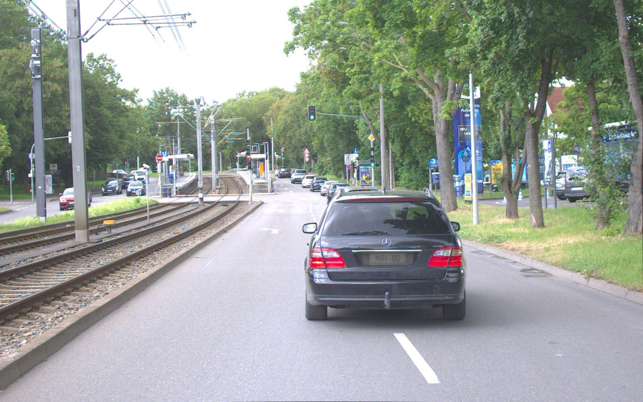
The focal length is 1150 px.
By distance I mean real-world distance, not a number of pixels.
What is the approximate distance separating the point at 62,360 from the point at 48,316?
291 cm

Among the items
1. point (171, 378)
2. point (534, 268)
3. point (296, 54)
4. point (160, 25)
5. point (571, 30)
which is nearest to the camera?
point (171, 378)

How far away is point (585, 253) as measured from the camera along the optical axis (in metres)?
20.0

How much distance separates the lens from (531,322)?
12896 millimetres

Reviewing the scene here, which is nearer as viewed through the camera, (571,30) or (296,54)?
(571,30)

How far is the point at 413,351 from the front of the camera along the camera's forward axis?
10.8 m

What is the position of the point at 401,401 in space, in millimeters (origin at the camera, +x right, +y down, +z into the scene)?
(596, 1479, 8352)

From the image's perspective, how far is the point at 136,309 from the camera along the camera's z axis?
1425cm

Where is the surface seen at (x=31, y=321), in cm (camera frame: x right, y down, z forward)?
(-314, 135, 1251)

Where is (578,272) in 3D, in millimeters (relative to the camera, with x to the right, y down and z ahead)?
(4147, 1208, 18389)

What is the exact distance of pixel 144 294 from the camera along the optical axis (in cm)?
1572

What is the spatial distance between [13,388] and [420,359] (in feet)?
11.8

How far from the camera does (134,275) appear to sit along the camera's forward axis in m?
19.0

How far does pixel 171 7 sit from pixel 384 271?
26.3 metres

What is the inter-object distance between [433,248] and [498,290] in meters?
5.52

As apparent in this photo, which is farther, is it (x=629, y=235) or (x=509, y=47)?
(x=509, y=47)

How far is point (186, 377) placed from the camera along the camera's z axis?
367 inches

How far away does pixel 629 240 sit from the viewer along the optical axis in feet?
69.9

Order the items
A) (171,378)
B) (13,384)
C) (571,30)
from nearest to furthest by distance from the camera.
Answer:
1. (13,384)
2. (171,378)
3. (571,30)

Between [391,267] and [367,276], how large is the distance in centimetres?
27

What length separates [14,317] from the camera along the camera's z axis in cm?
1242

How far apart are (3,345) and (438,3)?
1827 centimetres

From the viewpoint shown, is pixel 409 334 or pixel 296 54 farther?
pixel 296 54
